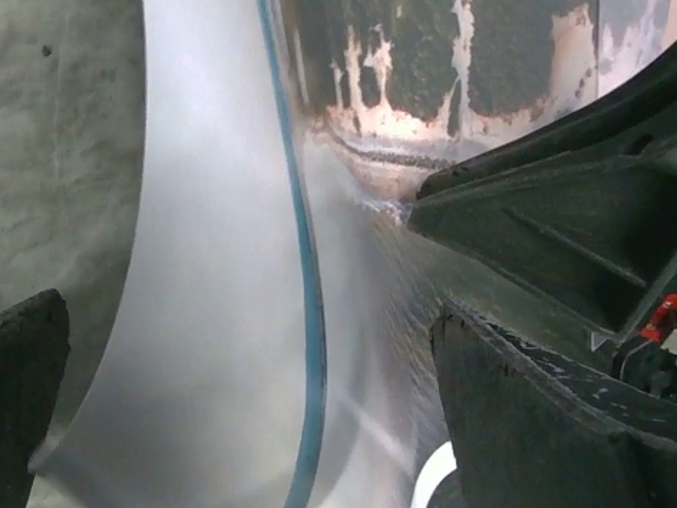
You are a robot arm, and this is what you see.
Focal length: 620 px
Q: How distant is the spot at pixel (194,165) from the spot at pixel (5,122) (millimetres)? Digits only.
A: 53
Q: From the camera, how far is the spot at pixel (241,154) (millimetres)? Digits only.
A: 186
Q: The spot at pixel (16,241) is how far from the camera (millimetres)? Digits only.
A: 147
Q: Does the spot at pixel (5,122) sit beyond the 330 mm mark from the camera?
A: no
